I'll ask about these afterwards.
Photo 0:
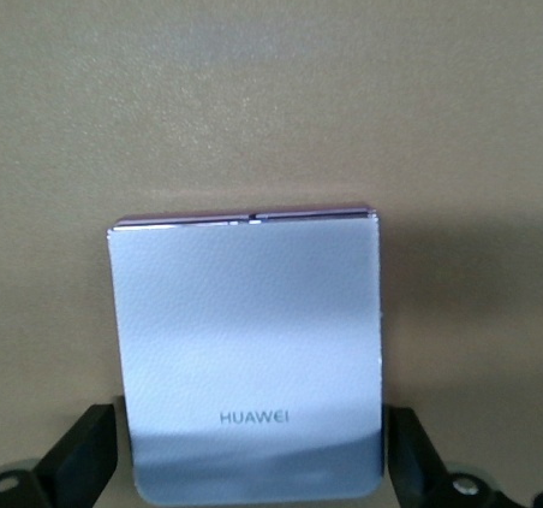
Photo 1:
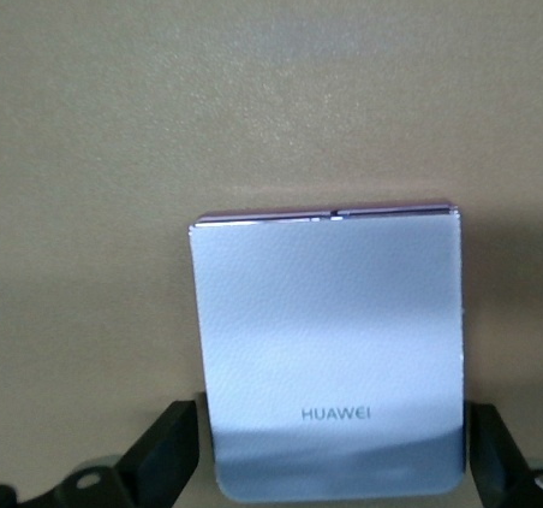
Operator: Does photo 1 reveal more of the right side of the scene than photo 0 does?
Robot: No.
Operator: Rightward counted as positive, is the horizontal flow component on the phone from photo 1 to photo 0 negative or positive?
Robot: Negative.
